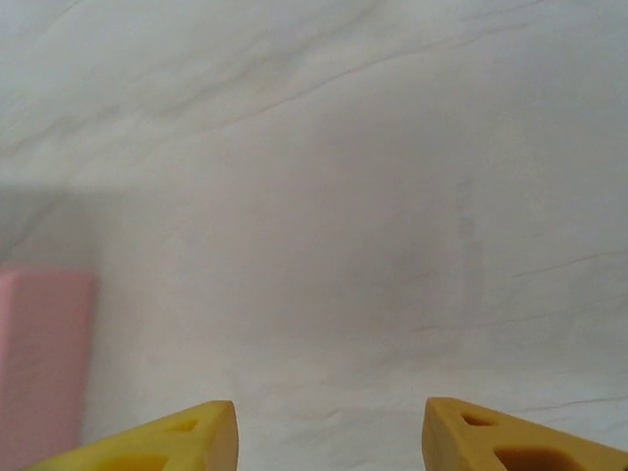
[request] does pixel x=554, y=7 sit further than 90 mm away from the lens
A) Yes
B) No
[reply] A
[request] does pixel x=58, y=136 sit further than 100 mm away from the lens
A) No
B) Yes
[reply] B
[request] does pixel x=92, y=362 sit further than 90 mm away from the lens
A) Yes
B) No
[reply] A
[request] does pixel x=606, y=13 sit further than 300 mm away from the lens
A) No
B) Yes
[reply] A
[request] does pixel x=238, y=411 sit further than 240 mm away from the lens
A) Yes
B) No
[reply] B
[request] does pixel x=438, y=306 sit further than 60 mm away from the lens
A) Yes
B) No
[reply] A
